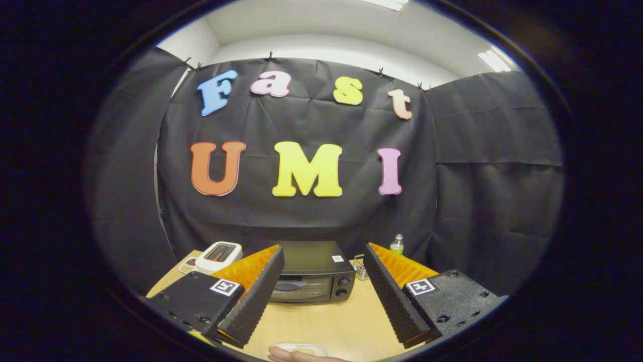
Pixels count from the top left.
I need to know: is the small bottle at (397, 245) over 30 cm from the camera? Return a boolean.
True
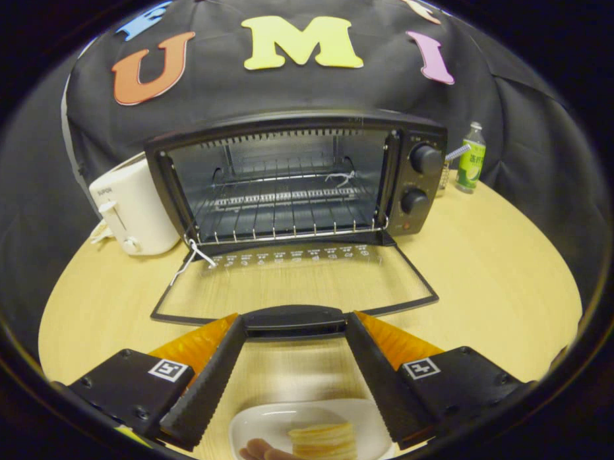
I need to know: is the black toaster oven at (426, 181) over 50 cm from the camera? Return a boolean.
False
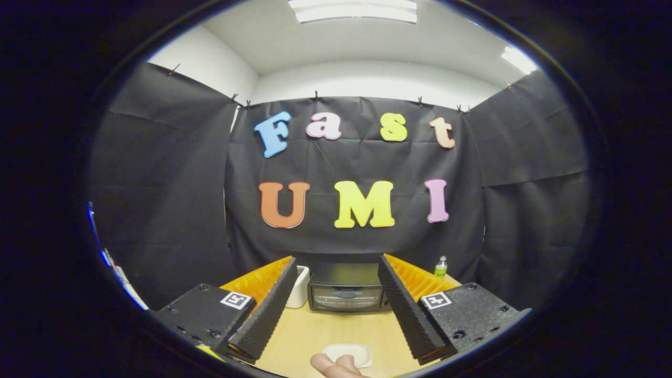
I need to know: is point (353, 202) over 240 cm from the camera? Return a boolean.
False
